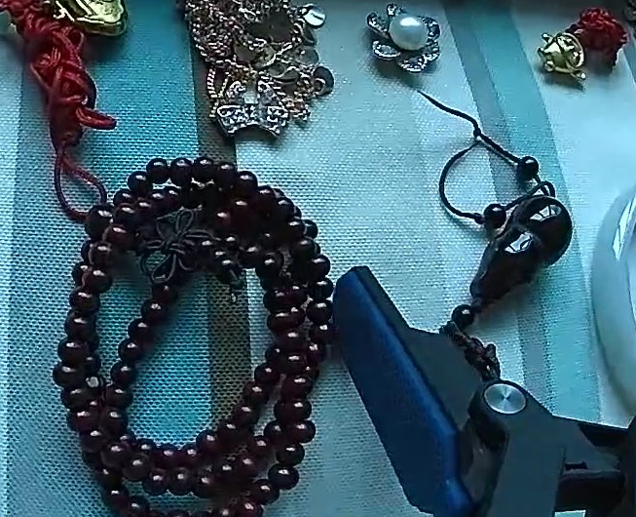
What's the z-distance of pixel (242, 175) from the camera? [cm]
The camera is separated from pixel (242, 175) by 12.3 centimeters.

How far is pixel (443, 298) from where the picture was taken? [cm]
Pixel (443, 298) is at a depth of 14.1 centimeters.

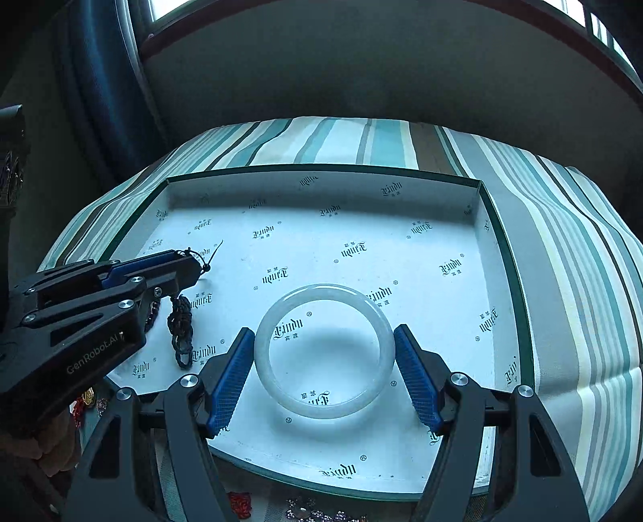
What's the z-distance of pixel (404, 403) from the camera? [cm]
The camera is separated from pixel (404, 403) by 11.2 centimeters.

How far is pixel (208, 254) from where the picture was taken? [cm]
Pixel (208, 254) is at a depth of 19.5 centimeters.

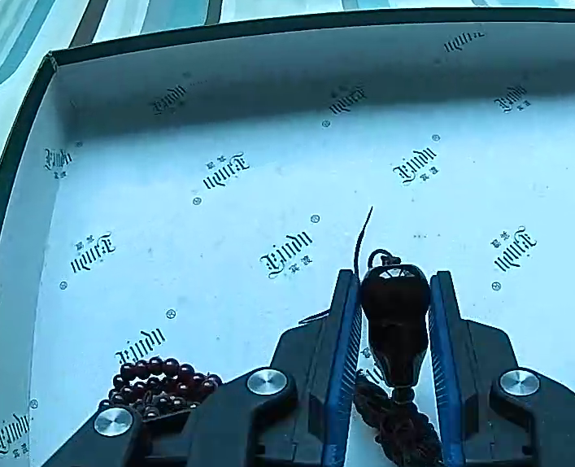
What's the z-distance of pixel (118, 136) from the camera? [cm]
The camera is separated from pixel (118, 136) by 20.3 centimeters.

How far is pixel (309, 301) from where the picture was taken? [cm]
Pixel (309, 301) is at a depth of 16.0 centimeters.

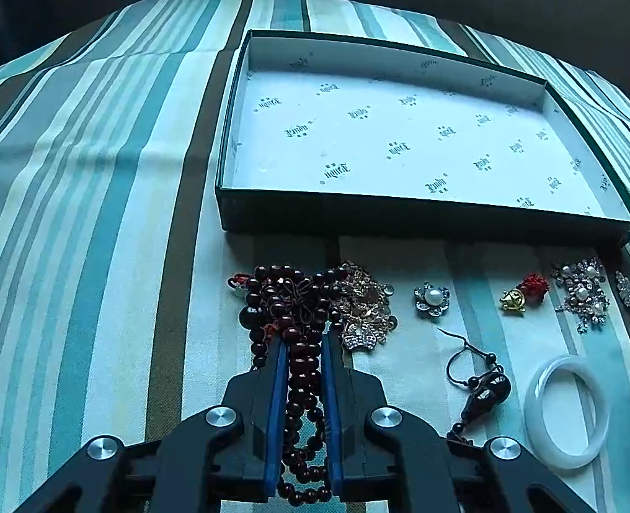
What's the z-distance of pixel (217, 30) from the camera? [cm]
The camera is separated from pixel (217, 30) by 41.1 centimeters.

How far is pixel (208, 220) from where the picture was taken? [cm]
Pixel (208, 220) is at a depth of 22.1 centimeters.

